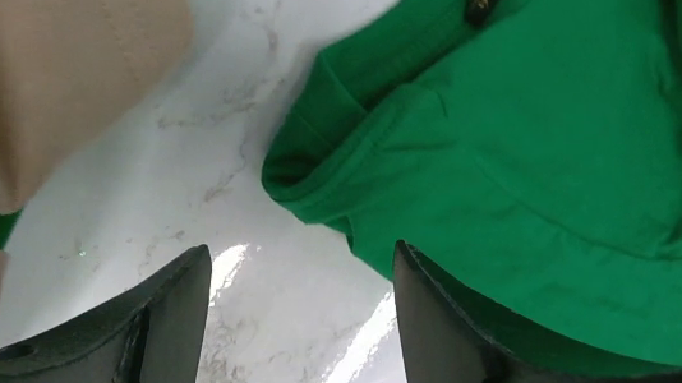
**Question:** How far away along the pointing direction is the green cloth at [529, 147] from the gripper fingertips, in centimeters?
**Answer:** 7.6 centimeters

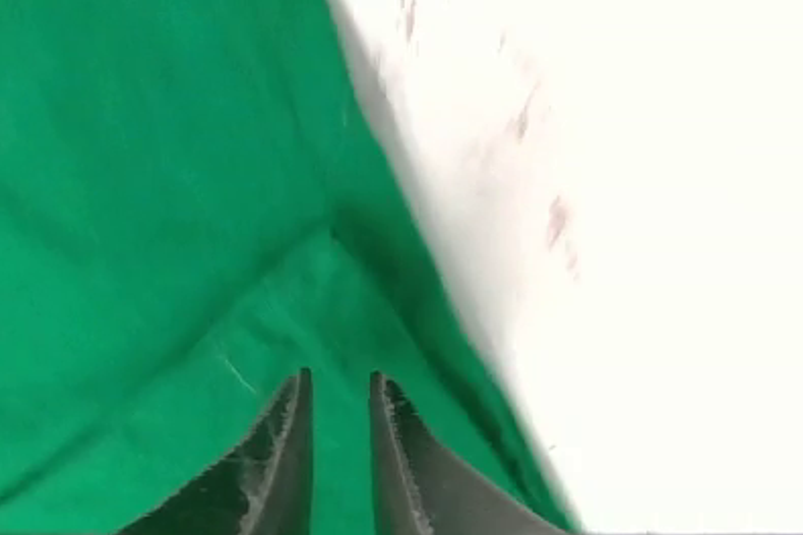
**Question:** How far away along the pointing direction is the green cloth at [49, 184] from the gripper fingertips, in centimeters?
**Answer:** 5.4 centimeters

